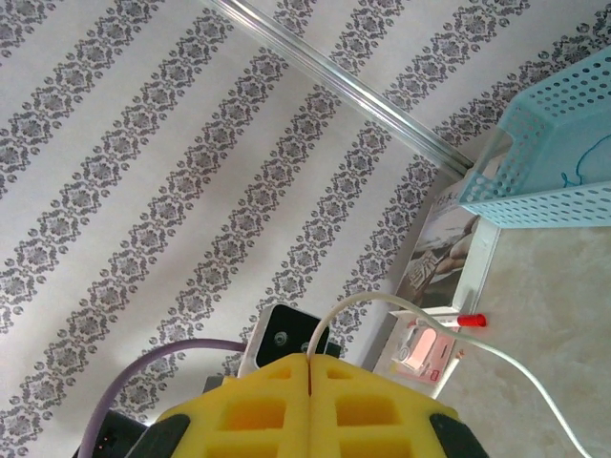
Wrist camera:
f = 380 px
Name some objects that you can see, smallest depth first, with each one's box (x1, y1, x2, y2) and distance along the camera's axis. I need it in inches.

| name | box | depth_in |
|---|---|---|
| white and black device | [238, 303, 337, 377] | 9.0 |
| red capped marker | [432, 314, 487, 327] | 19.3 |
| light blue plastic basket | [459, 47, 611, 228] | 20.7 |

